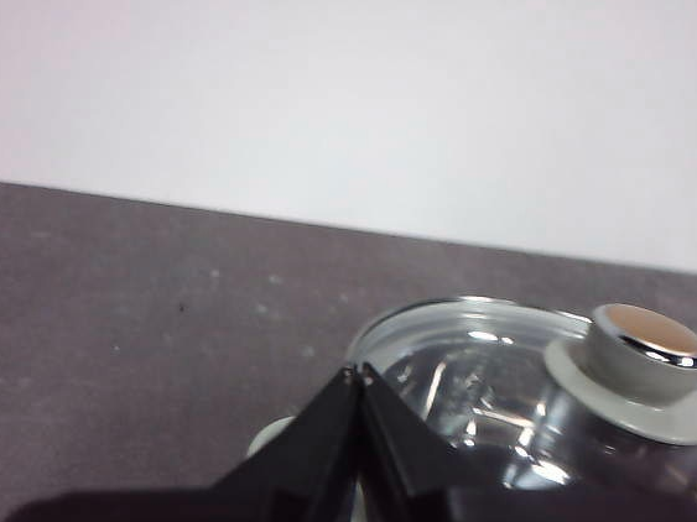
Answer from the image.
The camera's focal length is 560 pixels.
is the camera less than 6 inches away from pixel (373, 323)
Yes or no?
No
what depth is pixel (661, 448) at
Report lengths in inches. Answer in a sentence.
The camera is separated from pixel (661, 448) by 8.5 inches.
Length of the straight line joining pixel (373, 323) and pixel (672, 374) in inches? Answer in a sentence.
Pixel (672, 374) lies at a distance from pixel (373, 323) of about 5.5 inches.
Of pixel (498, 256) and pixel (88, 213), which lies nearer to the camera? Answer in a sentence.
When pixel (498, 256) and pixel (88, 213) are compared by distance to the camera, the closer is pixel (88, 213).
